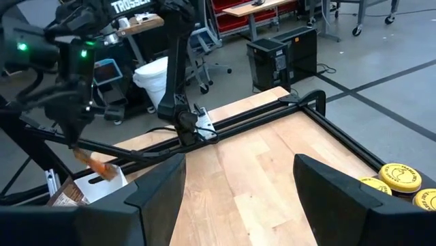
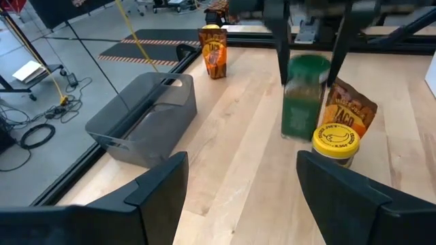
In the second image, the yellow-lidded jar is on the right.
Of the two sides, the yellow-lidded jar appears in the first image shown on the right.
